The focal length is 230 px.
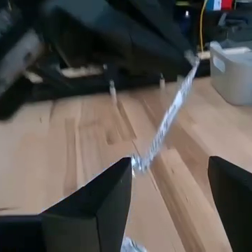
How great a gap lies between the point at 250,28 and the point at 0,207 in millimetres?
3889

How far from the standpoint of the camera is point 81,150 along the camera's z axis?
32.6 cm

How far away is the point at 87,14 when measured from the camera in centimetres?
11.8

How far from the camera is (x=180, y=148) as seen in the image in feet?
1.009

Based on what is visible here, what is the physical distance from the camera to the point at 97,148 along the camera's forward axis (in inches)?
12.87

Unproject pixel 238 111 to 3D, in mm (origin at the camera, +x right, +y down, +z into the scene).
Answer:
(194, -26, 374)

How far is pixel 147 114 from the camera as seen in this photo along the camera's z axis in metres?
0.394

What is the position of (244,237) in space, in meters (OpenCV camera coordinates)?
(0.039, 0.037, 0.070)

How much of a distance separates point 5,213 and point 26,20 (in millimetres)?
203

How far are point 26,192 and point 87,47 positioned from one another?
0.651 ft

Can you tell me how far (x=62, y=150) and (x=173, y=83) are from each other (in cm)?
28.5

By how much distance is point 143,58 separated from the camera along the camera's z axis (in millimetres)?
126

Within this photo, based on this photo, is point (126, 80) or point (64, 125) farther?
point (126, 80)

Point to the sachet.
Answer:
(165, 126)

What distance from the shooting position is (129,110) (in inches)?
16.22

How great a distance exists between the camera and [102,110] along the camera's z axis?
0.421m

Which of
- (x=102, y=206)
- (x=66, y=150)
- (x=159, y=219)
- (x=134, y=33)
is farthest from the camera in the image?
(x=66, y=150)

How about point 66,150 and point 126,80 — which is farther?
point 126,80
